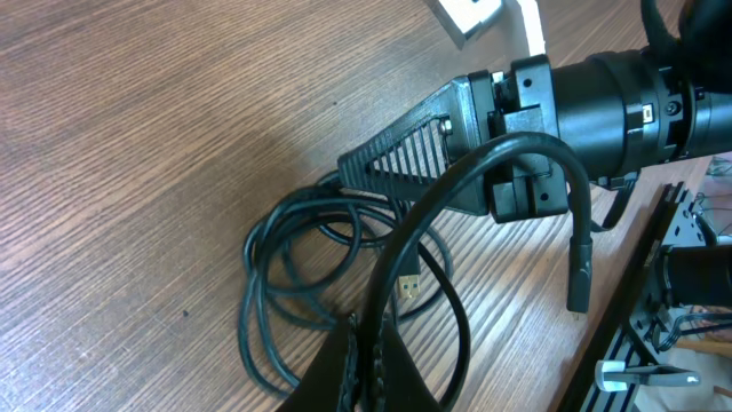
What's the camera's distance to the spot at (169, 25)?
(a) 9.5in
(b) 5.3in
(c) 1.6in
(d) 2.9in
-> (a) 9.5in
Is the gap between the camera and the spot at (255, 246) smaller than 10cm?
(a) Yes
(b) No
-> (b) No
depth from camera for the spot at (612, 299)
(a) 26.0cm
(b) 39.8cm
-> (b) 39.8cm
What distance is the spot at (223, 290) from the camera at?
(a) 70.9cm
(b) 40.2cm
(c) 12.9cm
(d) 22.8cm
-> (d) 22.8cm
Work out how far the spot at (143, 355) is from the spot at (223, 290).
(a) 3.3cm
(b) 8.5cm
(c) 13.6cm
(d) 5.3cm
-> (d) 5.3cm
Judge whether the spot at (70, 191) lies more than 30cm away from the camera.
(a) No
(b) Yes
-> (a) No
